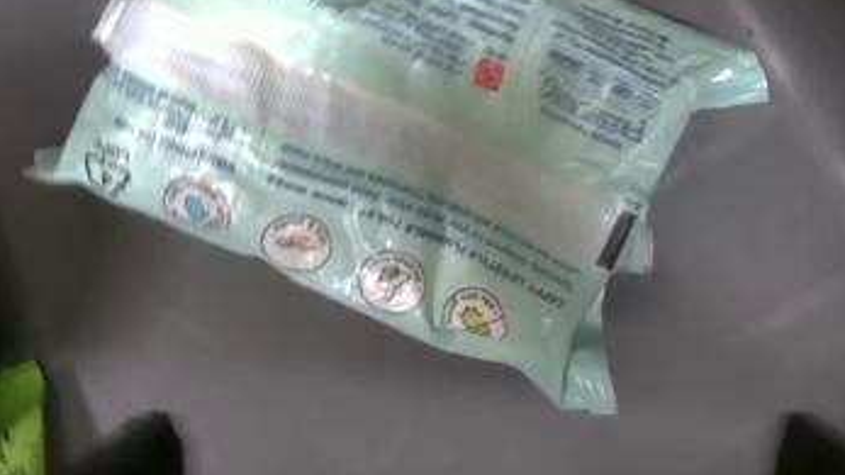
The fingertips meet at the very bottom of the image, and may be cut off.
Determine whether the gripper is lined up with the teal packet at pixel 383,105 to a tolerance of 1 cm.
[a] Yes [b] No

b

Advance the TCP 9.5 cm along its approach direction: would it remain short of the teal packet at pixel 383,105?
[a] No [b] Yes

a

